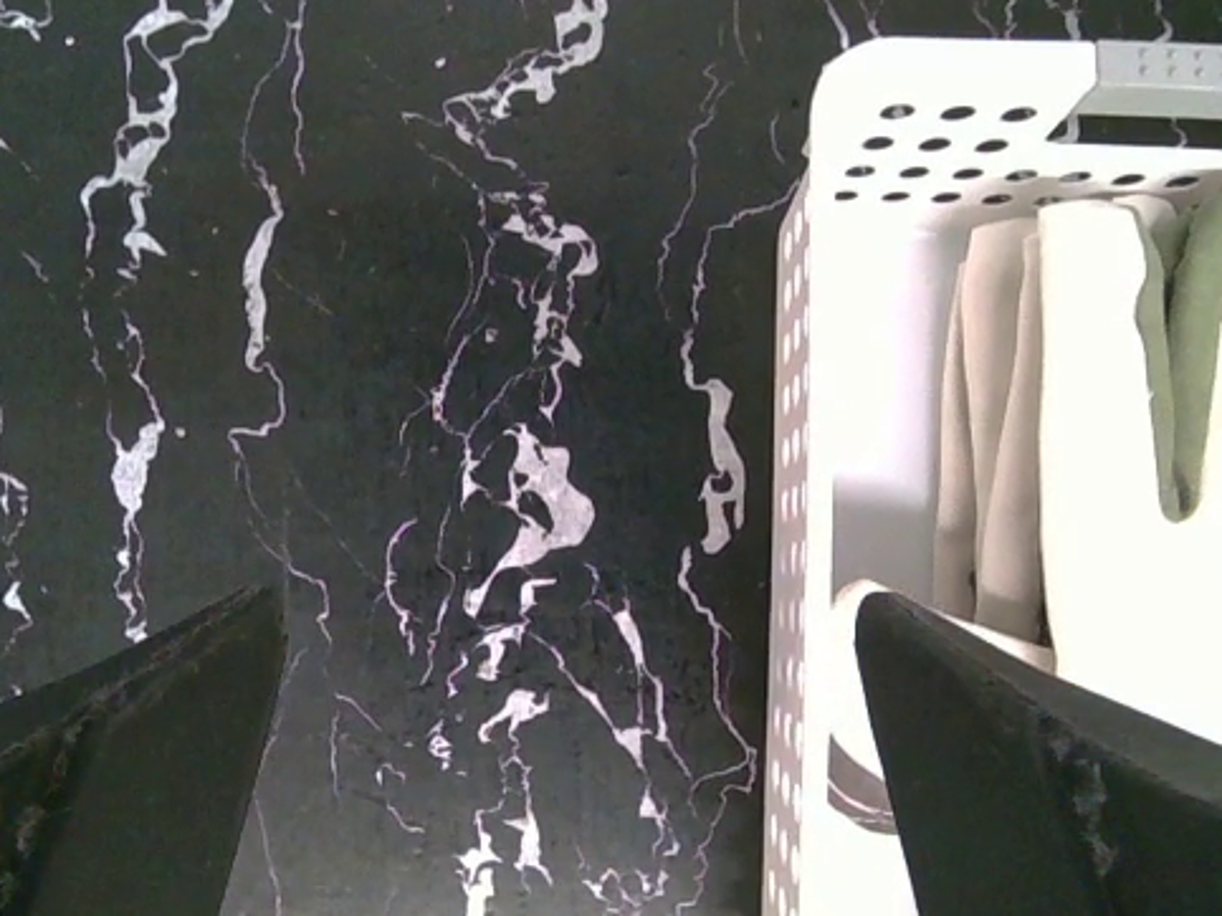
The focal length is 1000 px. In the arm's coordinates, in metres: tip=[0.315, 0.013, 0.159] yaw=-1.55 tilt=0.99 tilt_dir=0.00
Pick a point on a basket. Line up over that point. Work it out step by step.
Basket: at (932, 127)
Spot straight below the gripper: (556, 610)
Offset right in the picture ≈ 0.091 m
Offset up in the picture ≈ 0.119 m
Picture right, in the arm's axes = (cos(yaw), sin(yaw)) = (cos(-1.55), sin(-1.55)) = (0.021, -1.000)
Picture up, in the arm's axes = (-sin(yaw), cos(yaw)) = (1.000, 0.021)
Move = offset right * picture right + offset up * picture up = 0.091 * (0.021, -1.000) + 0.119 * (1.000, 0.021) = (0.121, -0.089) m
New position = tip + move = (0.315, 0.013) + (0.121, -0.089) = (0.436, -0.076) m
Distance to move = sqrt(0.121^2 + (-0.089)^2) = 0.150 m
Lined up before moving (within 0.02 m)? 0.150 >= 0.02, so no
